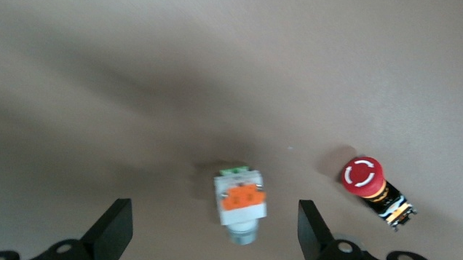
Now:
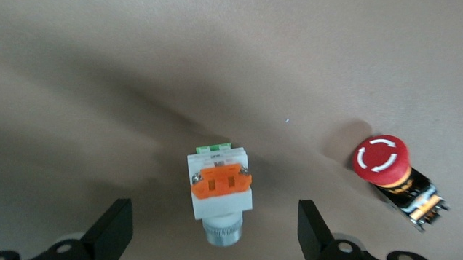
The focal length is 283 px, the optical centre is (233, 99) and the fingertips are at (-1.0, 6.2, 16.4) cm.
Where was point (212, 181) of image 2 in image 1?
[235, 197]
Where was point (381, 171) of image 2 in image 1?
[362, 186]
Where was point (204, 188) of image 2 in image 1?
[229, 203]
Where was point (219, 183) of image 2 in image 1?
[240, 199]
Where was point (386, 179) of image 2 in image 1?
[367, 192]
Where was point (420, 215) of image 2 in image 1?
[394, 218]
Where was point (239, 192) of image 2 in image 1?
[256, 205]
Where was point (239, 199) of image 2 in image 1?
[256, 209]
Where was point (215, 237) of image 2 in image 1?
[235, 238]
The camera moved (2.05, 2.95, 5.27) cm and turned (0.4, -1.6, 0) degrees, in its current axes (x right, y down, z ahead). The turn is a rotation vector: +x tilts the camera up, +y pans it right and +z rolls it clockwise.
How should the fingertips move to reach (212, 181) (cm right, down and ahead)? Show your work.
Same point in image 1: (235, 197)
Lens distortion: small
With the camera's turn undone = (235, 197) rotated by (-0.4, 1.6, 0) degrees = (243, 199)
Shift in x = 243 − 212 = 31 px
Pixels from centre = 243 − 233 = 10 px
Depth = (focal length × move right − pixels from centre × move ahead) / shift = (283 × 2.05 − 10 × 5.27) / 31 = (580.15 − 52.7) / 31 = 527.45 / 31 = 17.0 cm
Right of the camera = (x − centre x) × depth / focal length = (212 − 233) × 17.0 / 283 = -1.3 cm
Down from the camera = (y − centre y) × depth / focal length = (181 − 99) × 17.0 / 283 = 4.9 cm
From the fingertips = (right, down, depth) − fingertips = (-1.3, 4.9, 17.0) − (-1.0, 6.2, 16.4) = (-0.3, -1.3, 0.6) cm
Between the fingers? maybe
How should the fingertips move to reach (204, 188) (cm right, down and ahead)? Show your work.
Same point in image 1: (229, 203)
Lens distortion: small
With the camera's turn undone = (229, 203) rotated by (-0.4, 1.6, 0) degrees = (237, 205)
Shift in x = 237 − 204 = 33 px
Pixels from centre = 237 − 233 = 4 px
Depth = (focal length × move right − pixels from centre × move ahead) / shift = (283 × 2.05 − 4 × 5.27) / 33 = (580.15 − 21.08) / 33 = 559.07 / 33 = 16.9 cm
Right of the camera = (x − centre x) × depth / focal length = (204 − 233) × 16.9 / 283 = -1.7 cm
Down from the camera = (y − centre y) × depth / focal length = (188 − 99) × 16.9 / 283 = 5.3 cm
From the fingertips = (right, down, depth) − fingertips = (-1.7, 5.3, 16.9) − (-1.0, 6.2, 16.4) = (-0.7, -0.9, 0.5) cm
Between the fingers? maybe
